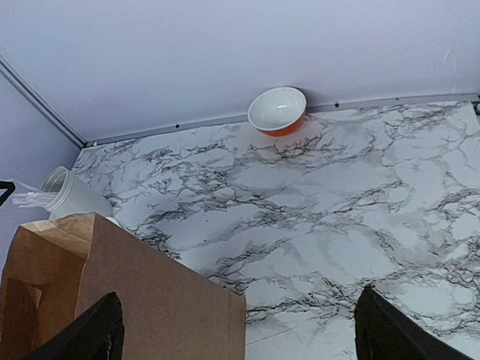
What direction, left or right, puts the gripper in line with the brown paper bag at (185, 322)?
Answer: Left.
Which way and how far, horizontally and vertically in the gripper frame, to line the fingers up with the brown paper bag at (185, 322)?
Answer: 5.0 cm to the left and 15.4 cm down.
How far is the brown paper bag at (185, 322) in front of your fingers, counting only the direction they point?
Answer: 9.4 cm.
